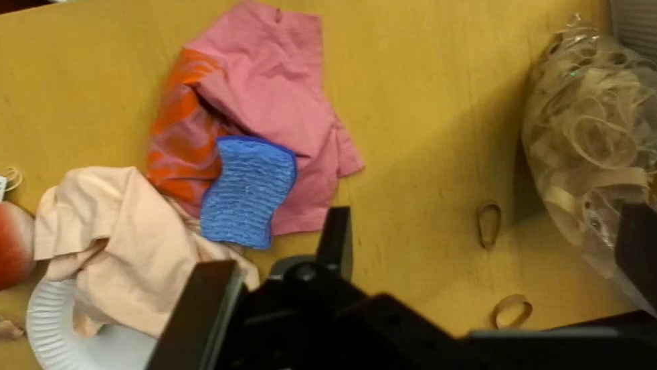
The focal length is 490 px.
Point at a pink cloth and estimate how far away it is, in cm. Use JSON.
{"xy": [272, 84], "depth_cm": 44.4}
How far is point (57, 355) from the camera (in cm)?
52.7
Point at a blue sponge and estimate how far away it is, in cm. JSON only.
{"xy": [249, 192], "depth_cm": 42.3}
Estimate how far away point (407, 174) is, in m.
0.51
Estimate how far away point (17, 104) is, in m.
0.46
